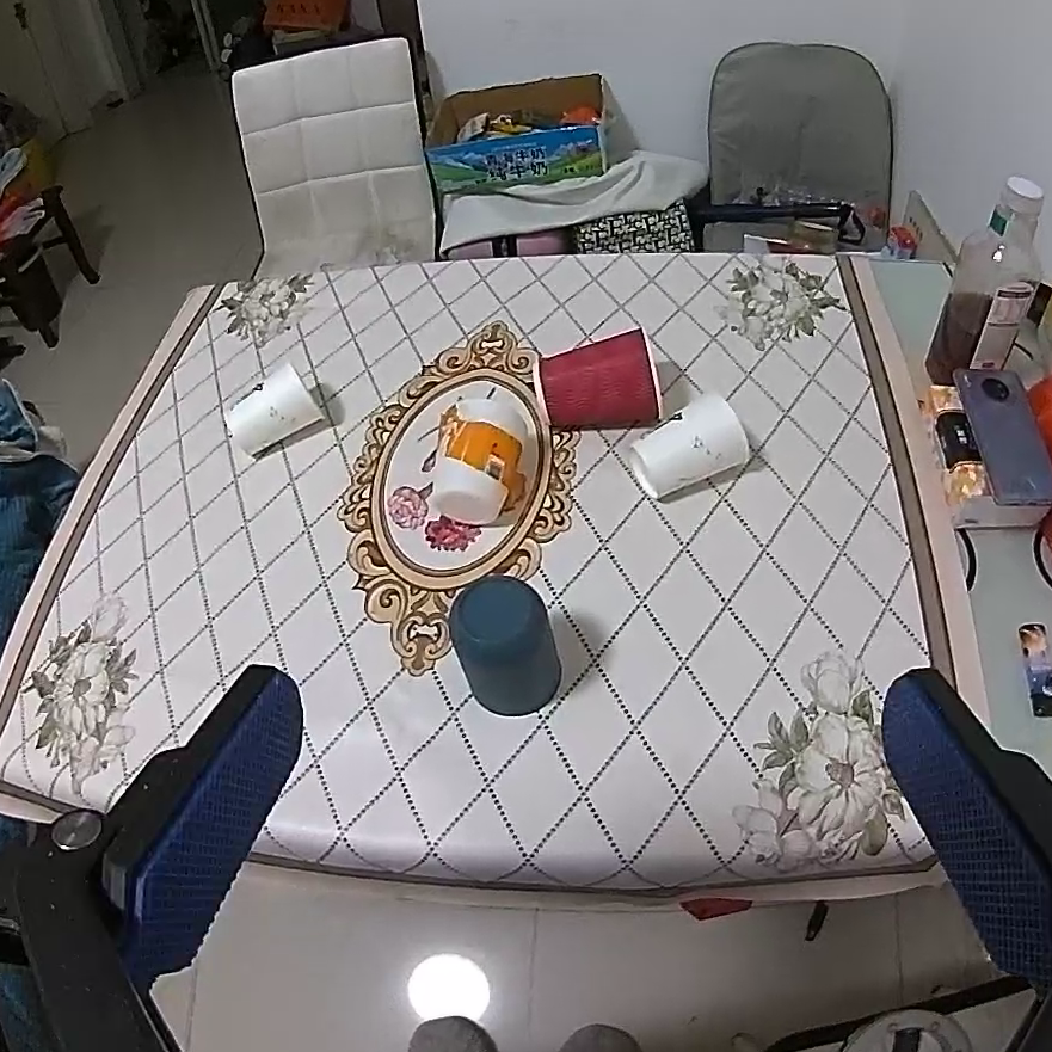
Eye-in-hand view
Question: Reading the image from left to right, which do you come to first, the phone or the dark blue cup at (504, 646)?
Answer: the dark blue cup

Question: Listing the phone and the red cup at (597, 377) by position from left to right, someone accidentally reversed the order. Which ended up last, the phone or the red cup at (597, 377)?
Answer: the red cup

Question: If I exchange the positions of the bottle at (989, 287) and the dark blue cup at (504, 646), which way does the dark blue cup at (504, 646) travel in this photo, left or right?
Answer: right

Question: A card covers exactly one half of the image, right or left. Which half must it be if the bottle at (989, 287) is showing?
Answer: left

Question: Treating the picture as a map oriented with north at the top, which is further south: the dark blue cup at (504, 646) or the bottle at (989, 287)?
Answer: the dark blue cup

